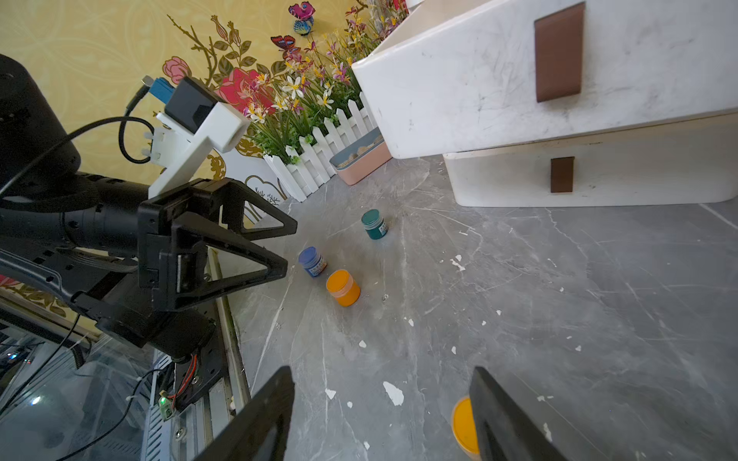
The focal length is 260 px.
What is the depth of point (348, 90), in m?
0.606
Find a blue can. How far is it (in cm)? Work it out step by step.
Location: (311, 260)
Edges: (303, 250), (321, 272)
Size in the image = √((321 − 303)² + (272 − 250)²) = 28 px
Physical size ≈ 4.2 cm
Distance from the camera = focal length × physical size ÷ size in the image = 260 × 4.2 ÷ 28 = 39.0 cm
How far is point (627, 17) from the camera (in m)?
0.117
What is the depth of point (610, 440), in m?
0.170
